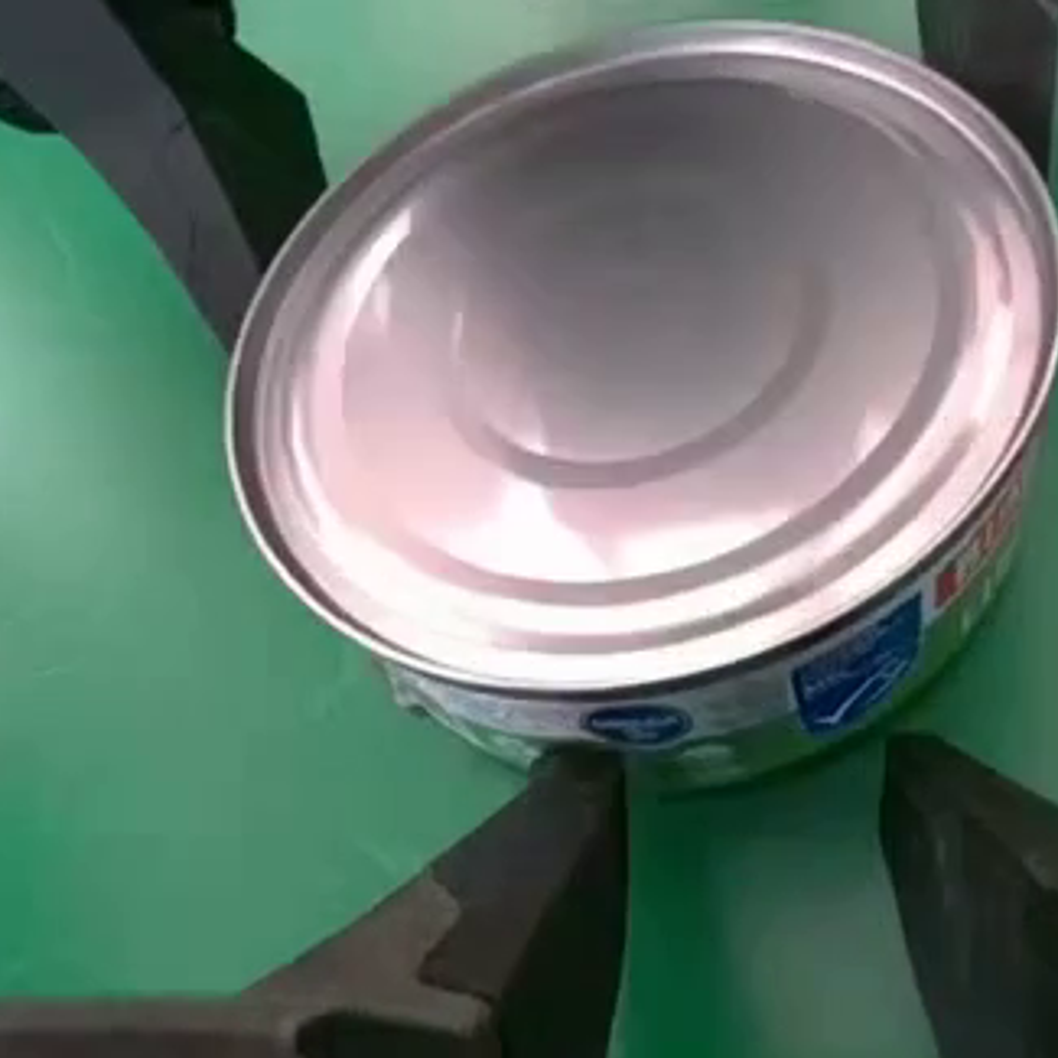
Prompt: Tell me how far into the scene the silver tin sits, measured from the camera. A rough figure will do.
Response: About 9 cm

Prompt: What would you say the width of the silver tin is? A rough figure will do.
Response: About 7 cm

